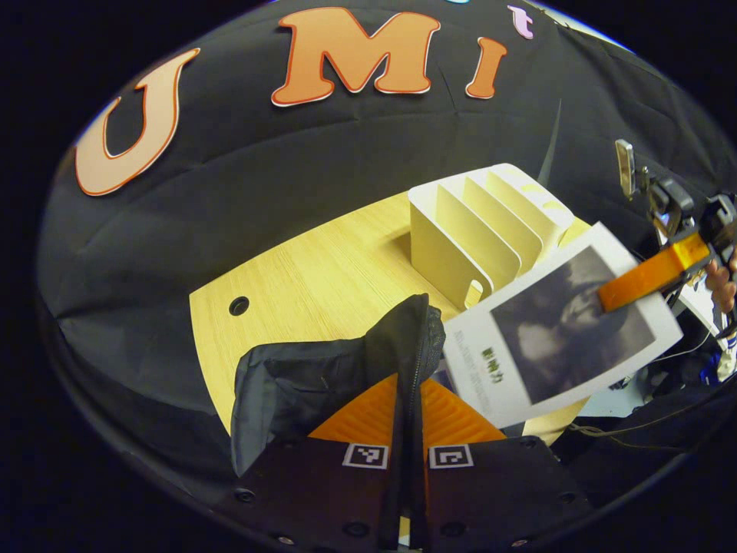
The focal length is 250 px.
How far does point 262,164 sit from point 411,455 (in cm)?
56.6

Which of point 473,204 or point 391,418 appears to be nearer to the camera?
point 391,418

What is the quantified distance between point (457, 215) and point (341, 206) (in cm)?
34.1

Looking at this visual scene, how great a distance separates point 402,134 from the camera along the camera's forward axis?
1.835ft

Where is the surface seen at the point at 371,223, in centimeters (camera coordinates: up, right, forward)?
(17.6, 0.8, 69.6)

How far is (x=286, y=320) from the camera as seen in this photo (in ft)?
1.652

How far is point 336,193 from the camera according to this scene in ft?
2.062

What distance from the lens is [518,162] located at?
947mm

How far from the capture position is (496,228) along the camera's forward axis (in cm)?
49.3

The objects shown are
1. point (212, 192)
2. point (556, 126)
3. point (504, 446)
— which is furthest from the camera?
point (556, 126)

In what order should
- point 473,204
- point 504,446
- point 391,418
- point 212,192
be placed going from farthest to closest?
point 473,204, point 212,192, point 391,418, point 504,446

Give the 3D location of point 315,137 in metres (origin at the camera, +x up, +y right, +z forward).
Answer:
(0.345, -0.128, 0.455)

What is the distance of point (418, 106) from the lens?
19.40 inches

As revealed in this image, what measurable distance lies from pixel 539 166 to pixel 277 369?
5.232 ft

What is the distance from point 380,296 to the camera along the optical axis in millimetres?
523

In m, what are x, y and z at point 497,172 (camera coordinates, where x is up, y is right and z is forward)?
(0.314, 0.325, 0.521)

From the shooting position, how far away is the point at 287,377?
0.329m

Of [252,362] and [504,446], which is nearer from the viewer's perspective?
[504,446]

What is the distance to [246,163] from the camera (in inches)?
16.44

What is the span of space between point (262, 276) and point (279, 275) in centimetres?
5.0

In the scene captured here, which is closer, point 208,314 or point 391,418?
point 391,418

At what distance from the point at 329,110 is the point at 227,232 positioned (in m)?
0.391

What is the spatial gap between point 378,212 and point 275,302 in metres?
0.426
